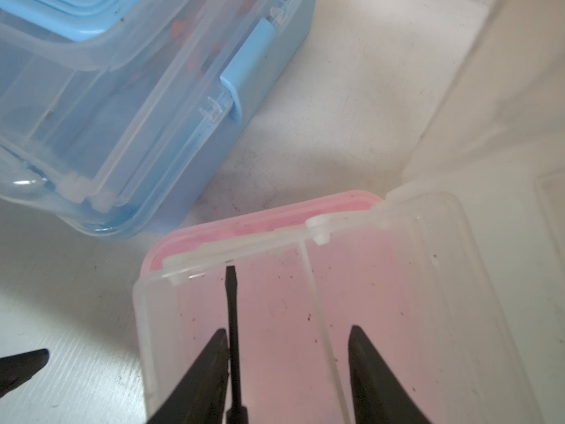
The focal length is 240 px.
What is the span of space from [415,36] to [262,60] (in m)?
0.211

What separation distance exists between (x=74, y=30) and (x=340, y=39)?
24.0 cm

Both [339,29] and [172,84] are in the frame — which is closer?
[172,84]

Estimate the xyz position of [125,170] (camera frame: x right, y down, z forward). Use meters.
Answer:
(-0.083, -0.020, 0.124)

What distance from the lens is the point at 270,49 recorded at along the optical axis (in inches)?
6.28

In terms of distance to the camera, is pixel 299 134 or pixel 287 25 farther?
pixel 299 134

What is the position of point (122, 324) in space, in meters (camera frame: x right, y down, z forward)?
(-0.131, 0.086, 0.192)

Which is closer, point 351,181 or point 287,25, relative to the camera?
point 287,25

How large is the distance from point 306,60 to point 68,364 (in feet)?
1.070

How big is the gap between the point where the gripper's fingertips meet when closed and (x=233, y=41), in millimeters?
159

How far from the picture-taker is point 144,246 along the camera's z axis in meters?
0.204

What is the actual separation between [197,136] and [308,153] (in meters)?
0.112

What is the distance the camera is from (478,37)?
0.883ft

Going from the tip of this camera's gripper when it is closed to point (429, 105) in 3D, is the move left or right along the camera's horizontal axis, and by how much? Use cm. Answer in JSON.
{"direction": "right", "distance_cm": 15.3}

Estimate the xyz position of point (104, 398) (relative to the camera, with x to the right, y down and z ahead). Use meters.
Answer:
(-0.137, 0.134, 0.182)

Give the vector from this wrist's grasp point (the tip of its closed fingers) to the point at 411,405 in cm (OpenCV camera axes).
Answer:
(3.4, -0.3, -3.3)

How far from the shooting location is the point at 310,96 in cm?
23.8

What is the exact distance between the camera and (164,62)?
12.5cm

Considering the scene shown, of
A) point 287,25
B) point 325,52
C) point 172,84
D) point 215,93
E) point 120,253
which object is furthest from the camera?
point 325,52

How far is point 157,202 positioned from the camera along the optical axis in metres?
0.140

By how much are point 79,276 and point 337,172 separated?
23.9cm

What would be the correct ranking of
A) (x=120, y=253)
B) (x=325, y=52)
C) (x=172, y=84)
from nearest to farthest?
(x=172, y=84) < (x=120, y=253) < (x=325, y=52)

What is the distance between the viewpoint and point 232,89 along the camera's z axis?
0.146 m

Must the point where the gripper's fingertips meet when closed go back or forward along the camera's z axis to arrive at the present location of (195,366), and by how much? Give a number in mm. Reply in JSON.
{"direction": "back", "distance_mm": 21}

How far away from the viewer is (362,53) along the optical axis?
9.92 inches

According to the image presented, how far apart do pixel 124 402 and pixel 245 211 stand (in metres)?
0.167

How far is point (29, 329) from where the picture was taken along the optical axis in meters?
0.185
